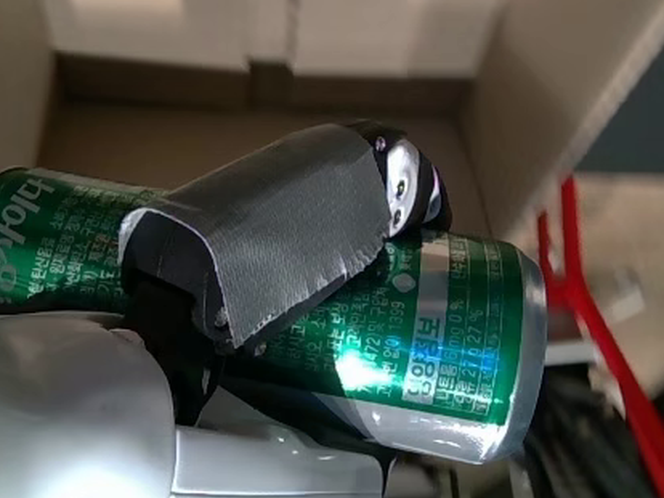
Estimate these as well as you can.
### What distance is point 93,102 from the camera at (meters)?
0.337 m

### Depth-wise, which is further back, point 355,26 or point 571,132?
point 355,26

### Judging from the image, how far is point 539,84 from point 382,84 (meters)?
0.098 m

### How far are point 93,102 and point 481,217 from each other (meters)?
0.218 m

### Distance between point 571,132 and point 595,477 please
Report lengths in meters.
1.148 m

